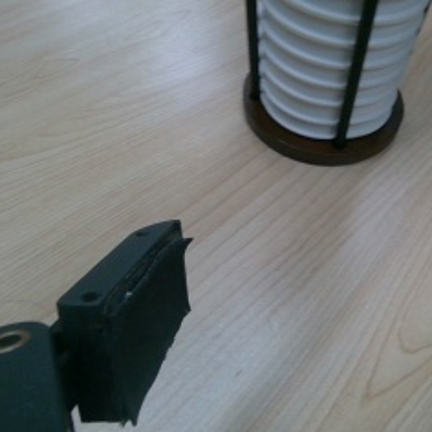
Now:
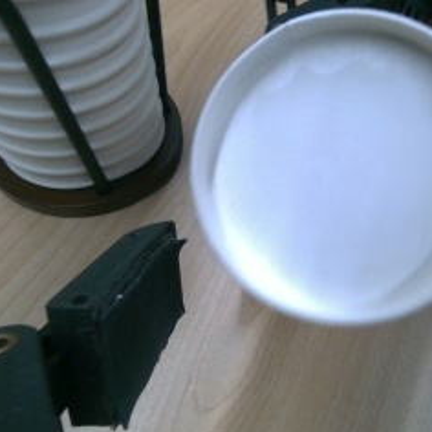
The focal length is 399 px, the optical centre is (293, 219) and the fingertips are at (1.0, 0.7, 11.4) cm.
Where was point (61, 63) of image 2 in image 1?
[383, 21]
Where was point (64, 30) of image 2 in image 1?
out of view
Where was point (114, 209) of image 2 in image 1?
[340, 164]
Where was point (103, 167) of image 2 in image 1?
[350, 124]
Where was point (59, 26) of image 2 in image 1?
out of view
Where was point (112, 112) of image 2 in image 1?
[383, 74]
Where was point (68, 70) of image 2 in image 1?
[383, 29]
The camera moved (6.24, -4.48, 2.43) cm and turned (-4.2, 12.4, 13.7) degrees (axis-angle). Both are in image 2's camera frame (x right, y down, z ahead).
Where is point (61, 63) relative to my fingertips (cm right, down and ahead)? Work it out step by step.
In image 1: (383, 21)
Lens distortion: small
With the camera's turn undone = (383, 21) rotated by (4.2, -12.4, -13.7) degrees = (244, -20)
Disparity in x = 244 - 61 = 183 px
Pixels from centre = 244 - 293 = -49 px
Depth = (focal length × move right - pixels from centre × move ahead) / disparity = (399 × 6.24 - (-49) × 2.43) / 183 = (2489.76 - (-119.07)) / 183 = 2608.83 / 183 = 14.3 cm
Right of the camera = (x - centre x) × depth / focal length = (61 - 293) × 14.3 / 399 = -8.3 cm
Down from the camera = (y - centre y) × depth / focal length = (63 - 219) × 14.3 / 399 = -5.6 cm
Offset = (right, down, depth) - fingertips = (-8.3, -5.6, 14.3) - (1.0, 0.7, 11.4) = (-9.3, -6.3, 2.9) cm
Between the fingers? no
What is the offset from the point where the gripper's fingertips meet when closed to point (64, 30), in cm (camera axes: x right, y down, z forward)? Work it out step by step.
In image 1: out of view, so can't triangulate
Depth ≈ 13.7 cm
Right of the camera = (x - centre x) × depth / focal length = (64 - 293) × 13.7 / 399 = -7.9 cm
Down from the camera = (y - centre y) × depth / focal length = (30 - 219) × 13.7 / 399 = -6.5 cm
Offset = (right, down, depth) - fingertips = (-7.9, -6.5, 13.7) - (1.0, 0.7, 11.4) = (-8.9, -7.2, 2.3) cm
Between the fingers? no
